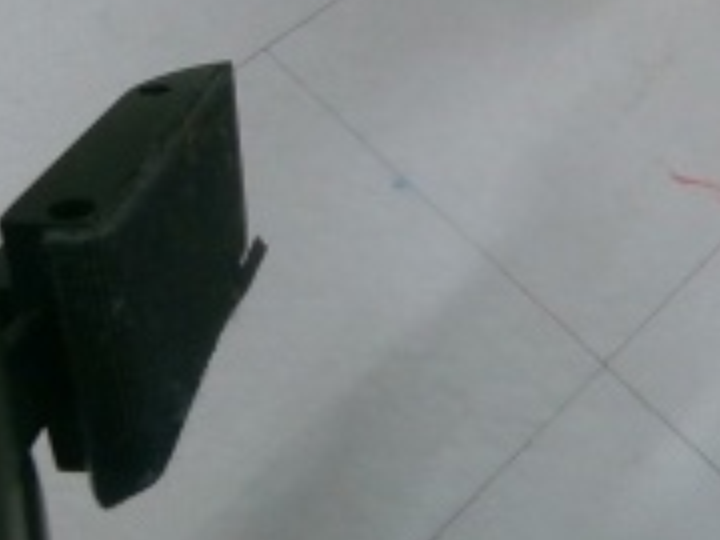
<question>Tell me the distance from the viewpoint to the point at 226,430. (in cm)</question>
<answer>Approx. 14.5cm.</answer>
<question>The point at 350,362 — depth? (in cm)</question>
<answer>Approx. 14.8cm.</answer>
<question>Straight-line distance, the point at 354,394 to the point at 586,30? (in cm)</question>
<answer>Approx. 9.0cm.</answer>
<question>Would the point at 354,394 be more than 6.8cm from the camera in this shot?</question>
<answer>Yes.</answer>
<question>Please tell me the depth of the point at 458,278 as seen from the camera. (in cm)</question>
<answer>Approx. 15.4cm.</answer>
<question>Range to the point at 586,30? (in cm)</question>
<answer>Approx. 17.6cm.</answer>
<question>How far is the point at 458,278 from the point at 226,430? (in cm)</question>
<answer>Approx. 4.6cm.</answer>
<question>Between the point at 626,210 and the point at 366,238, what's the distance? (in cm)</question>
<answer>Approx. 4.8cm.</answer>
